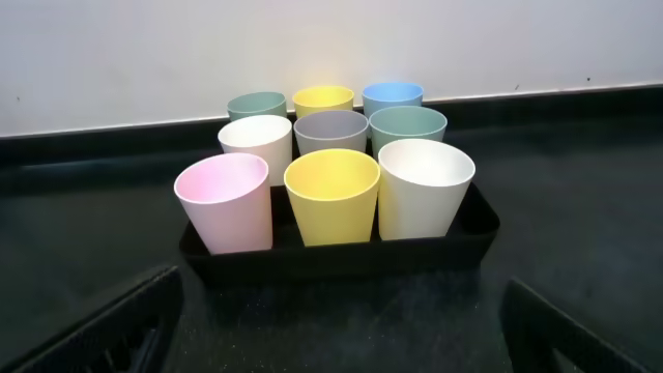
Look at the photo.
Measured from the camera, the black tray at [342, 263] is 27 centimeters away.
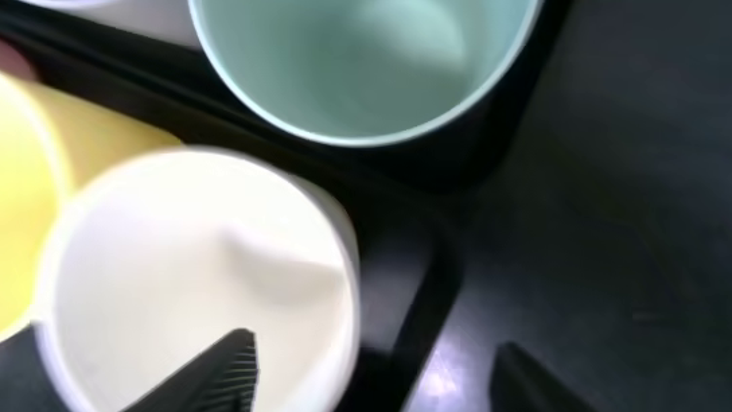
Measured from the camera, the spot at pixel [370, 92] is 17 centimeters away.
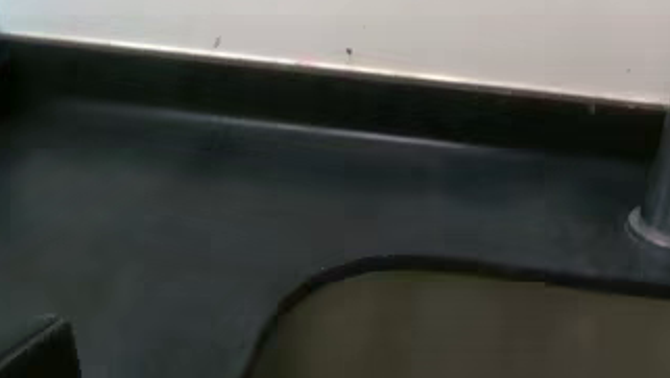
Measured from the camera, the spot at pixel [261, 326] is 34 centimeters away.
